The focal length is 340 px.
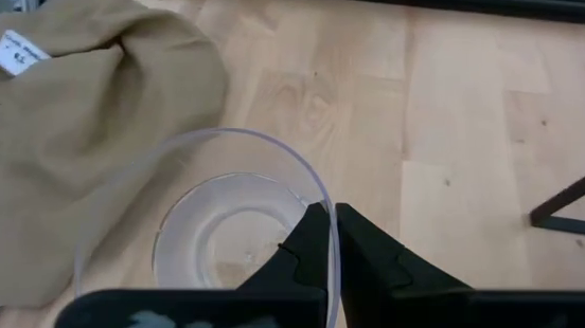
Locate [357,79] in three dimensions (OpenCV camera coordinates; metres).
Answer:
(0.064, -0.083, 0.335)

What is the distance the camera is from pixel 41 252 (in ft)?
0.79

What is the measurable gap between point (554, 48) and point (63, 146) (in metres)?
0.47

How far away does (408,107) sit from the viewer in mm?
316

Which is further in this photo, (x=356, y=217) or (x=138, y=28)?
(x=138, y=28)

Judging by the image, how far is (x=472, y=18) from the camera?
14.74 inches

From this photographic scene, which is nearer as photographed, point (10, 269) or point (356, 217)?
point (356, 217)

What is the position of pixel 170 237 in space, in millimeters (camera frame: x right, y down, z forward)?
(-53, 32, 149)

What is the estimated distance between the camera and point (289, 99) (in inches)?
12.76

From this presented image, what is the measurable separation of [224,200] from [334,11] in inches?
12.25

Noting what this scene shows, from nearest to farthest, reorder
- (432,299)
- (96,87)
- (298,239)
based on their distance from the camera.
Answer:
(432,299) → (298,239) → (96,87)

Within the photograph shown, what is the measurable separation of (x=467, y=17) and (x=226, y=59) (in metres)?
0.27

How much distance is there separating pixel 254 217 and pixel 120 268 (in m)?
0.15

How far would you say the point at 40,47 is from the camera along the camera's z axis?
33.2 cm

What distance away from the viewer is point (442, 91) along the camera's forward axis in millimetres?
324

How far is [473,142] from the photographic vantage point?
0.967 feet

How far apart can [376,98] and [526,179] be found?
0.14 meters

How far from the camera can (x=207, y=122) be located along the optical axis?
0.971 ft

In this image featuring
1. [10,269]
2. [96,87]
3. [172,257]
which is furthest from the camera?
[96,87]

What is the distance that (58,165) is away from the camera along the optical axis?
0.862ft

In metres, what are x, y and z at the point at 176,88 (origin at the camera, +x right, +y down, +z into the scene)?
(-0.099, -0.065, 0.292)

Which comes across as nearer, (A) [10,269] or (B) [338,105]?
(A) [10,269]

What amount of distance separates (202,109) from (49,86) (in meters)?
0.13
